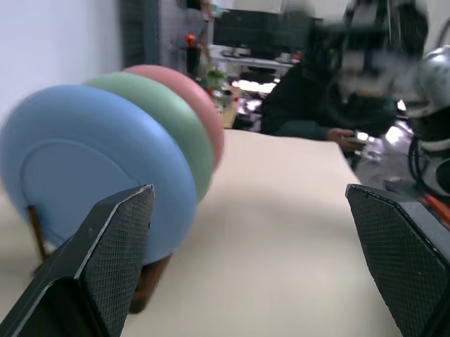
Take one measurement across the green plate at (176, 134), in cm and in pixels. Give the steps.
Actual size ≈ 14.4 cm
Endpoints: (116, 73), (212, 172)
Size in the image = sqrt((212 - 116)^2 + (172 - 73)^2) = 138 px
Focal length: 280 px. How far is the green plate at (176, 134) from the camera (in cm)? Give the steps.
Depth = focal length * actual size / size in the image = 280 * 14.4 / 138 = 29.2 cm
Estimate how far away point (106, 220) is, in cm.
6.7
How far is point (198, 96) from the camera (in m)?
0.34
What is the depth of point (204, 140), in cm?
29.3
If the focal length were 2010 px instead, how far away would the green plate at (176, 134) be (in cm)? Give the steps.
Depth = focal length * actual size / size in the image = 2010 * 14.4 / 138 = 209.7 cm
